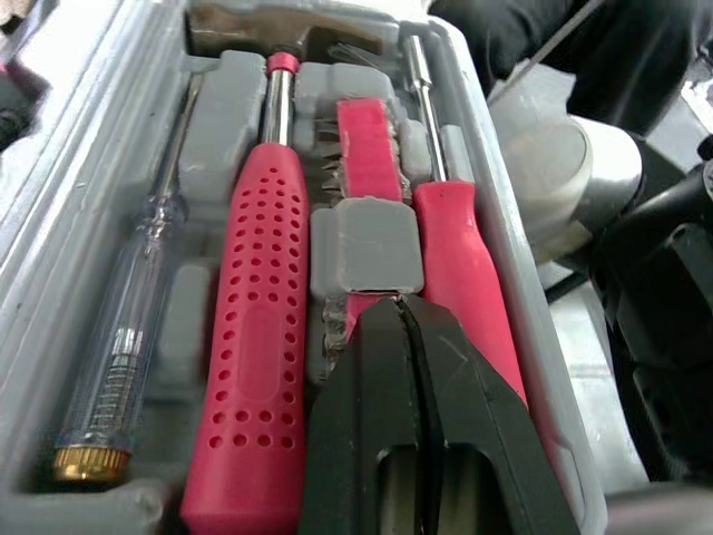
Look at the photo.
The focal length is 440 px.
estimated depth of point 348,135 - 13.7 cm
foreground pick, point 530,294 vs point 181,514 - point 181,514
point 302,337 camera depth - 10.0 cm
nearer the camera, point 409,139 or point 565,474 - point 565,474
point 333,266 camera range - 10.9 cm
